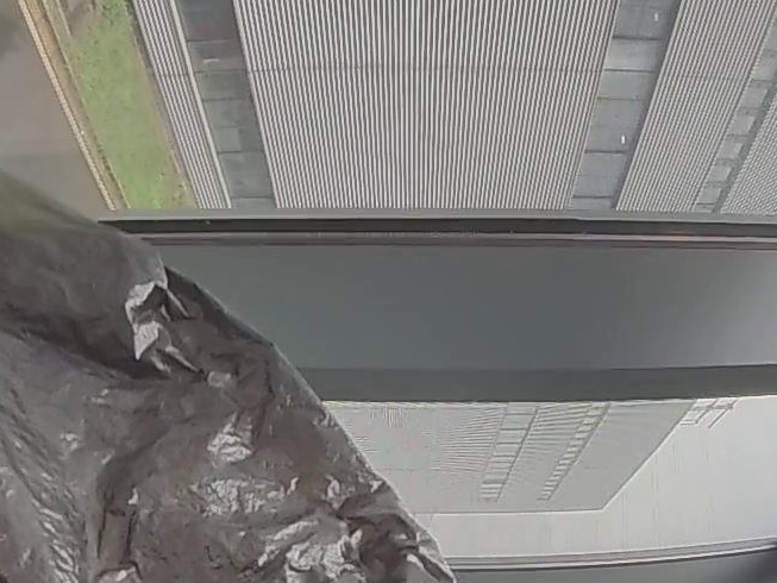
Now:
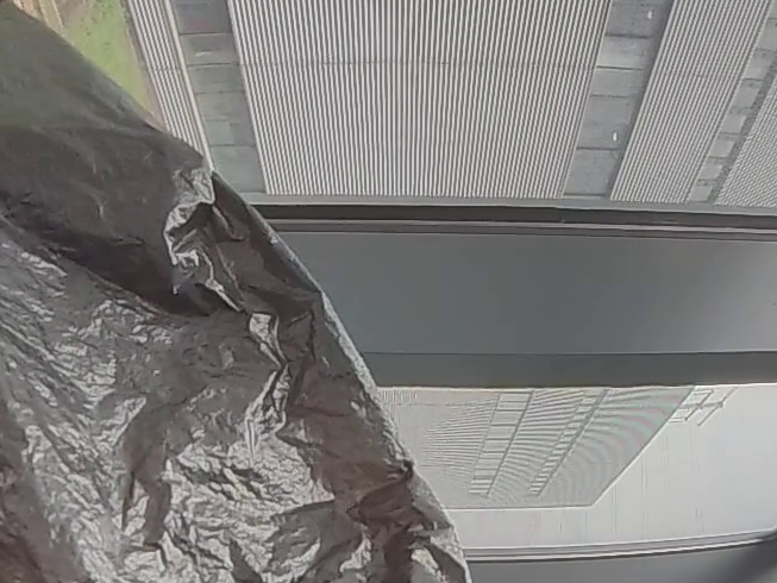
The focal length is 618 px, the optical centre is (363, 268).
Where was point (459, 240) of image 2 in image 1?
[470, 248]
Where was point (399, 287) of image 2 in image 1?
[410, 295]
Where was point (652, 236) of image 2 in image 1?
[664, 241]
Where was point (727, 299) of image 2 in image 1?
[733, 310]
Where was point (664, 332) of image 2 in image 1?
[677, 338]
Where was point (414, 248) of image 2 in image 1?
[425, 255]
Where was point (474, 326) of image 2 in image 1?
[486, 334]
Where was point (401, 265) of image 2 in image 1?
[412, 273]
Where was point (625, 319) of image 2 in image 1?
[638, 325]
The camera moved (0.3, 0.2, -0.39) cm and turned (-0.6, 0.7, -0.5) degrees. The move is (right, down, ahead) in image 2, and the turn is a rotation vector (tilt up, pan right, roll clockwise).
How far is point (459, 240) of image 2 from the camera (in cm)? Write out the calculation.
Match in image 1: (470, 248)
Lens distortion: small
With the camera's turn undone = (470, 248) rotated by (0.6, -0.7, 0.5) degrees = (462, 242)
Disparity in x = 462 - 459 = 3 px, too small to triangulate
Depth ≈ 61.8 cm
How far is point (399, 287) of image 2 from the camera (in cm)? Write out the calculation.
Match in image 1: (410, 295)
Lens distortion: small
With the camera's turn undone = (410, 295) rotated by (0.6, -0.7, 0.5) degrees = (402, 289)
Disparity in x = 402 - 399 = 3 px, too small to triangulate
Depth ≈ 58.2 cm
